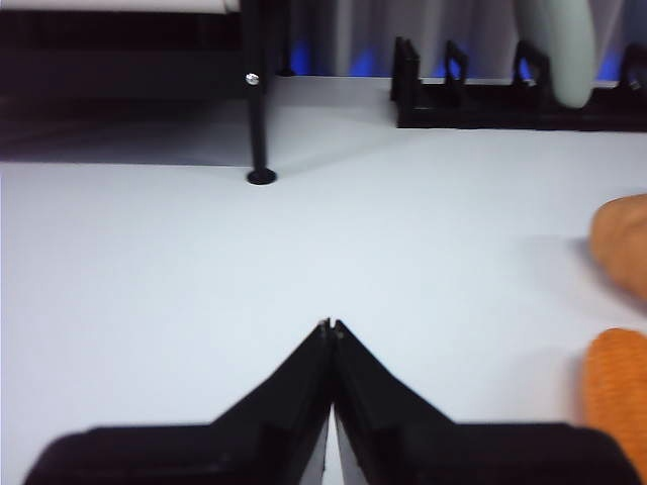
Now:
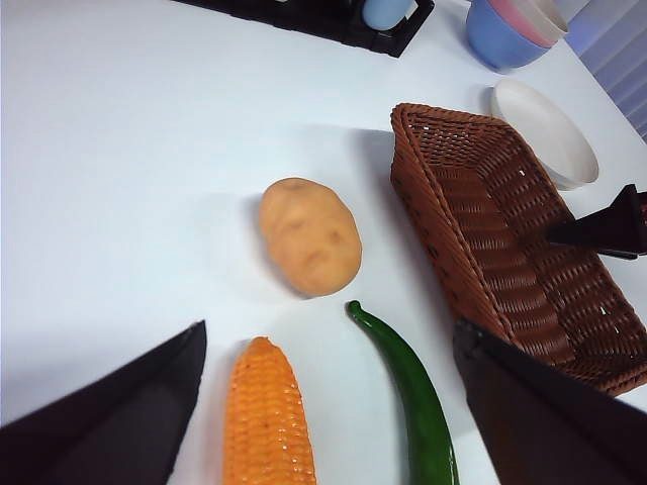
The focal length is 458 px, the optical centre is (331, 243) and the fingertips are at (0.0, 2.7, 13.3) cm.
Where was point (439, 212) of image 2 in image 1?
out of view
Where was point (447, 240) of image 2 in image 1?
out of view
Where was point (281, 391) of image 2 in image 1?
out of view
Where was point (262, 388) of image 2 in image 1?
[630, 351]
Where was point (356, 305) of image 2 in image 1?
out of view
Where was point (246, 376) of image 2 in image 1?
[605, 345]
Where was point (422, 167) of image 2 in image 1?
out of view
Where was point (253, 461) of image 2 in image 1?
[633, 409]
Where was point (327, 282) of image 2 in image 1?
out of view
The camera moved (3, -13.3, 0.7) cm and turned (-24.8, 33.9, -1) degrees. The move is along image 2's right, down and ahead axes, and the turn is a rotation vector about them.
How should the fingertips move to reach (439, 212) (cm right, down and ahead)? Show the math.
Match in image 1: out of view, so can't triangulate
Estimated depth ≈ 36.3 cm
Right of the camera = (x - centre x) · depth / focal length = (439 - 331) · 36.3 / 458 = 8.6 cm
Down from the camera = (y - centre y) · depth / focal length = (212 - 243) · 36.3 / 458 = -2.5 cm
From the fingertips = (right, down, depth) - fingertips = (8.6, -2.5, 36.3) - (0.0, 2.7, 13.3) = (8.6, -5.2, 23.0) cm
Would the fingertips close on that exact spot? no
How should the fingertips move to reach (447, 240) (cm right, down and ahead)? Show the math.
Match in image 1: out of view, so can't triangulate
Estimated depth ≈ 36.6 cm
Right of the camera = (x - centre x) · depth / focal length = (447 - 331) · 36.6 / 458 = 9.3 cm
Down from the camera = (y - centre y) · depth / focal length = (240 - 243) · 36.6 / 458 = -0.2 cm
From the fingertips = (right, down, depth) - fingertips = (9.3, -0.2, 36.6) - (0.0, 2.7, 13.3) = (9.3, -2.9, 23.3) cm
Would the fingertips close on that exact spot? no
